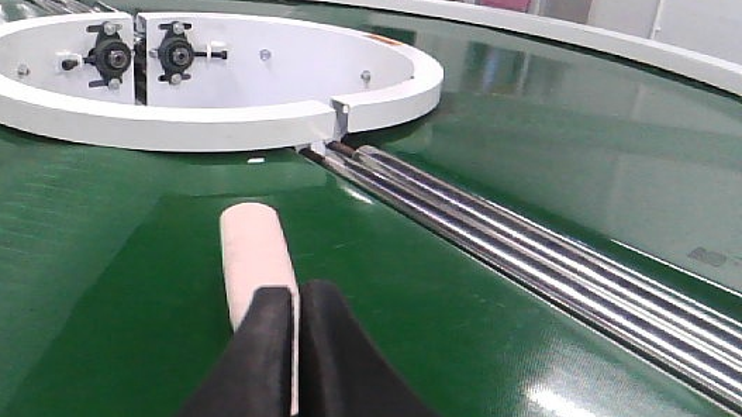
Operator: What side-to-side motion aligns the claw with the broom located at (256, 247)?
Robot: 17 mm to the left
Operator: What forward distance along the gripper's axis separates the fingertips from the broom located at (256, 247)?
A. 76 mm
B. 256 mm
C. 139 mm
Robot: B.
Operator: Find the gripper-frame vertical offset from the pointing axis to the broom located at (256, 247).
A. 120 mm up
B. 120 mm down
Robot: B.
